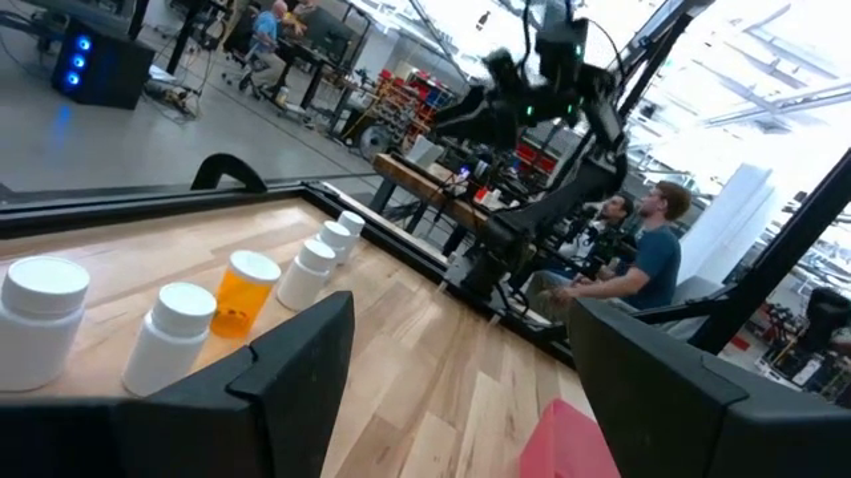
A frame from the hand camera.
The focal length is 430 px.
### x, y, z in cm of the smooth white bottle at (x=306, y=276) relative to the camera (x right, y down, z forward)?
-12.8, 3.6, 45.2

